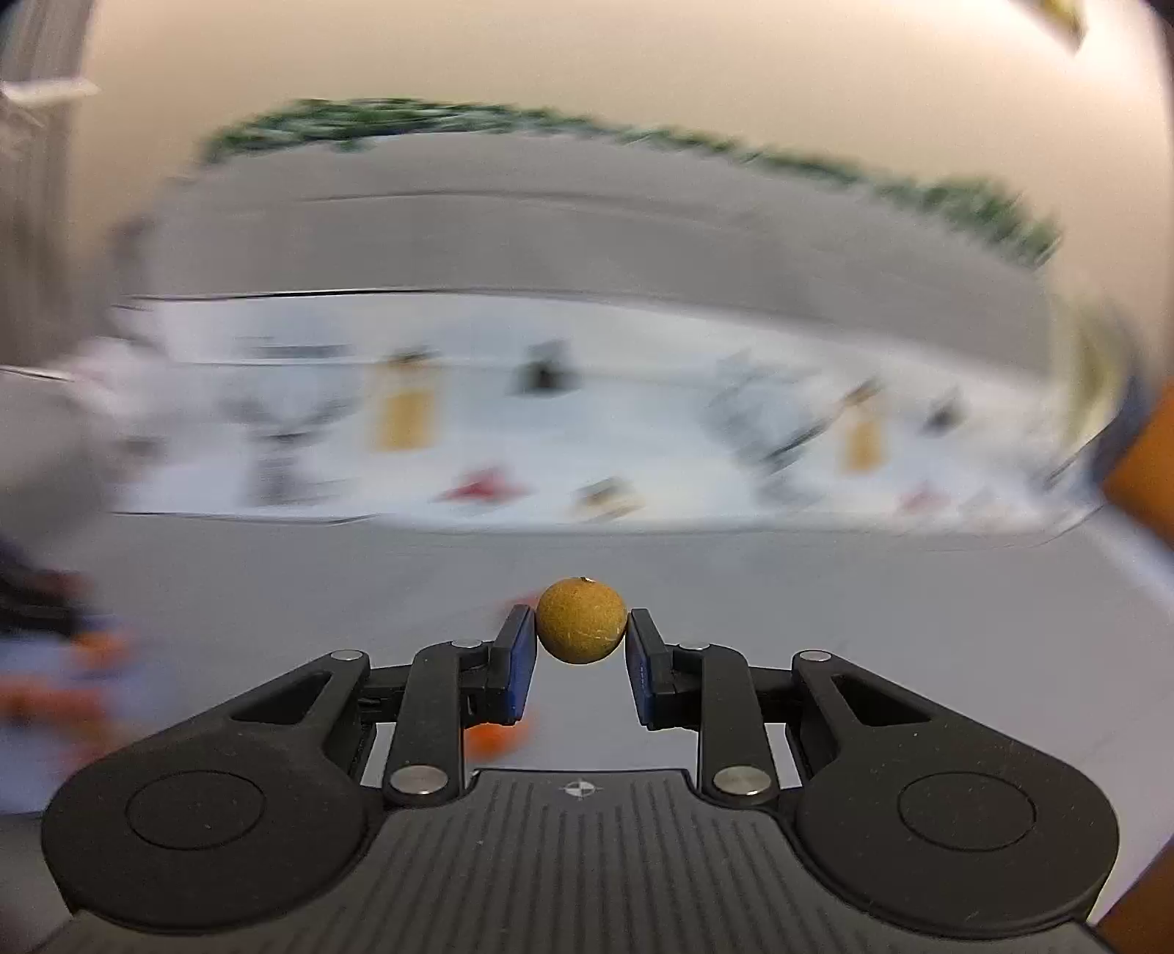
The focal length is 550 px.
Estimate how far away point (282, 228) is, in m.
0.581
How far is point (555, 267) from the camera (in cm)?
63.7
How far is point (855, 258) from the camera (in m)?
0.673
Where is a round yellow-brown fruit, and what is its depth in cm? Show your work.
Position in the image: (582, 621)
Edge pixels: (582, 577), (582, 665)
Apparent size = 665 - 577 = 88 px
Real size: about 2.3 cm
Depth = focal length * real size / apparent size = 550 * 2.3 / 88 = 14.4 cm
